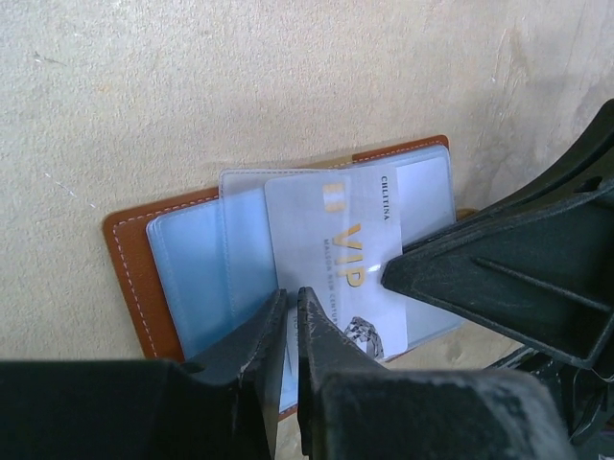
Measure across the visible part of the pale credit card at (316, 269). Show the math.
True size ~ 4.9 cm
Edge pixels: (276, 274), (387, 261)
Size in the image = sqrt((387 - 276)**2 + (274 - 261)**2) = 112 px
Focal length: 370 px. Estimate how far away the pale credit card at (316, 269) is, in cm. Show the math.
Distance = focal length * true size / size in the image = 370 * 4.9 / 112 = 16.2 cm
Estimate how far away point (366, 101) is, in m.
0.167
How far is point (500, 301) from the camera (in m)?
0.150
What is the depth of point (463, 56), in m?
0.194
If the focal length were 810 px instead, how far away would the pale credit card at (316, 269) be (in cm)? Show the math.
Distance = focal length * true size / size in the image = 810 * 4.9 / 112 = 35.4 cm
